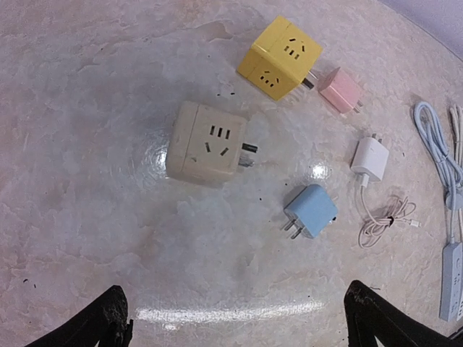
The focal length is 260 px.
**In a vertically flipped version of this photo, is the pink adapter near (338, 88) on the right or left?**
Right

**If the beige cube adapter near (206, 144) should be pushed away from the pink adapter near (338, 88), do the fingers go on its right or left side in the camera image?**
Right

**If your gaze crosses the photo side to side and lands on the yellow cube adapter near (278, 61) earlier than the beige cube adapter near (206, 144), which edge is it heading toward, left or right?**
Left

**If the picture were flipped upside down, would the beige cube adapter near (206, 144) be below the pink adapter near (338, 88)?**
No

